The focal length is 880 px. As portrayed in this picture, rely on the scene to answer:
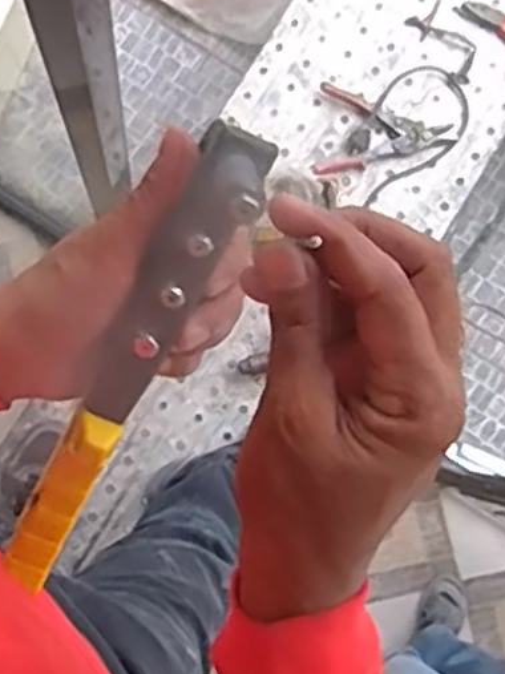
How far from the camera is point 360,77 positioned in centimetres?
147.0

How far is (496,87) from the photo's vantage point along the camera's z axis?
59.00 inches

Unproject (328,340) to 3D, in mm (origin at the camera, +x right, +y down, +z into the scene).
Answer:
(24, 1, 283)

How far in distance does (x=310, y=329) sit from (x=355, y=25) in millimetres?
1326

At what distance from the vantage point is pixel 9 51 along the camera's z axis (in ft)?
7.225

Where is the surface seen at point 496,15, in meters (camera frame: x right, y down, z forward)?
(0.412, -0.550, 1.500)

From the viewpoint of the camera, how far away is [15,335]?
1.222 ft

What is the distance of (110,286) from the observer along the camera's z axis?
0.367 meters

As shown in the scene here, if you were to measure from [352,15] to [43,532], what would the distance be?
1.272 metres

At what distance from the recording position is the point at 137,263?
0.366 metres

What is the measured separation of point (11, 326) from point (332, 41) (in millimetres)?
1238

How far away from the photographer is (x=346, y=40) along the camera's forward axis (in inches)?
58.46

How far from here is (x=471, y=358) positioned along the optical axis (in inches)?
94.99

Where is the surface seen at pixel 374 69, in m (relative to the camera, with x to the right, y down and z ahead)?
(0.203, -0.454, 1.480)

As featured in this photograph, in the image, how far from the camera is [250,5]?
92.66 inches

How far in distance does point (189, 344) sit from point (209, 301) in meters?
0.021

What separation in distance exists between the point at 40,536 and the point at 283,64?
1.196 metres
